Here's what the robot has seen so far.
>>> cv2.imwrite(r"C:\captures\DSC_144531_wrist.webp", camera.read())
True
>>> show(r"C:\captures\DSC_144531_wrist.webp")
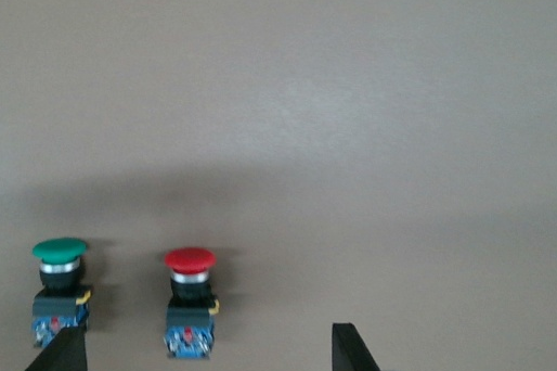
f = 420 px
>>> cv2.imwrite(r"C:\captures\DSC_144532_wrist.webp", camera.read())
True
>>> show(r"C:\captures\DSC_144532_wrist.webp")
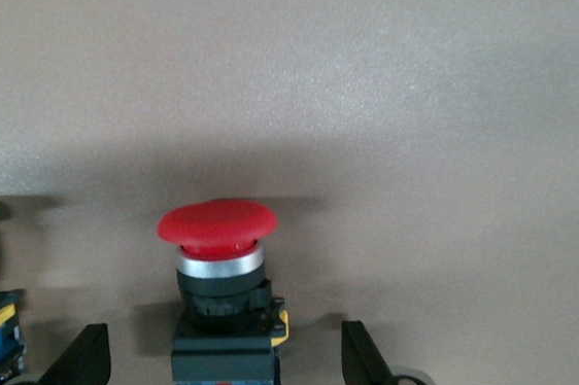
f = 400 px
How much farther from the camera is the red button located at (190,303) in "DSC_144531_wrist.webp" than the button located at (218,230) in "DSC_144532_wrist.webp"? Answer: 191mm.
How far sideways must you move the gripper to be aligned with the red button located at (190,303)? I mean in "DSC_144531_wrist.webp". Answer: 23mm left.
